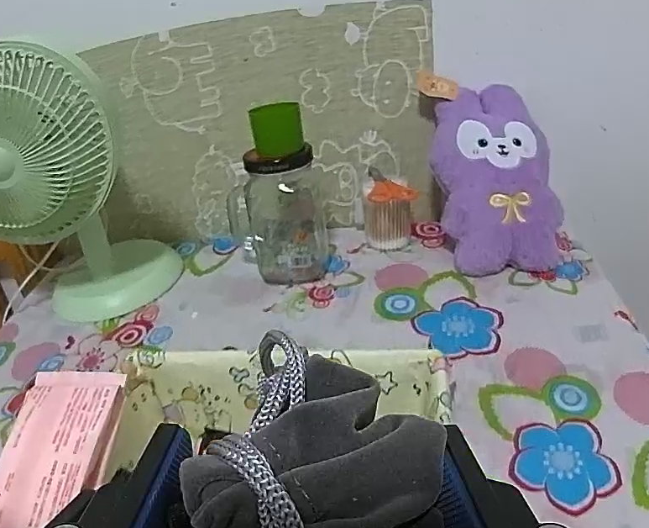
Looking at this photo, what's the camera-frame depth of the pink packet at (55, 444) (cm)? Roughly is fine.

13

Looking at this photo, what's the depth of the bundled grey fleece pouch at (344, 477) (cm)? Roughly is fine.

9

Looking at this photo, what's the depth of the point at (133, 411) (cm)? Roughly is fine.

29

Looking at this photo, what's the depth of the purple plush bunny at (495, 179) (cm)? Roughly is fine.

51

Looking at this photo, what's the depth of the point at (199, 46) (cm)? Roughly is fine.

57

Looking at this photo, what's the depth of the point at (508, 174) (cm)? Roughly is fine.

51

